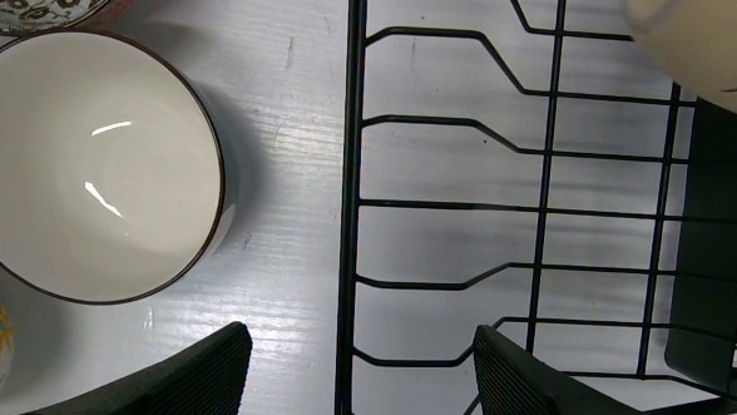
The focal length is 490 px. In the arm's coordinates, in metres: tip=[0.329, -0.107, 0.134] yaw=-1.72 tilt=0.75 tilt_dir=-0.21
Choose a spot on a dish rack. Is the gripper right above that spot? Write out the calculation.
Dish rack: at (727, 166)
Where the gripper would land: (358, 277)
Error right in the picture ≈ 0.187 m
Error up in the picture ≈ 0.061 m
Picture right, in the arm's axes = (cos(yaw), sin(yaw)) = (cos(-1.72), sin(-1.72)) = (-0.149, -0.989)
Picture up, in the arm's axes = (-sin(yaw), cos(yaw)) = (0.989, -0.149)
Move = error right × picture right + error up × picture up = 0.187 × (-0.149, -0.989) + 0.061 × (0.989, -0.149) = (0.032, -0.194) m
New position = tip + move = (0.329, -0.107) + (0.032, -0.194) = (0.361, -0.301) m
Length of the move = √(0.032² + (-0.194)²) = 0.197 m
Lined up (within 0.02 m)? 0.197 ≥ 0.02, so no
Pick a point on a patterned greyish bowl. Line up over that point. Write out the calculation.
Patterned greyish bowl: at (23, 3)
Where the gripper would land: (358, 277)
Error right in the picture ≈ -0.160 m
Error up in the picture ≈ 0.133 m
Picture right, in the arm's axes = (cos(yaw), sin(yaw)) = (cos(-1.72), sin(-1.72)) = (-0.149, -0.989)
Picture up, in the arm's axes = (-sin(yaw), cos(yaw)) = (0.989, -0.149)
Move = error right × picture right + error up × picture up = -0.160 × (-0.149, -0.989) + 0.133 × (0.989, -0.149) = (0.155, 0.138) m
New position = tip + move = (0.329, -0.107) + (0.155, 0.138) = (0.484, 0.031) m
Length of the move = √(0.155² + 0.138²) = 0.208 m
Lined up before the move (within 0.02 m)? 0.208 ≥ 0.02, so no
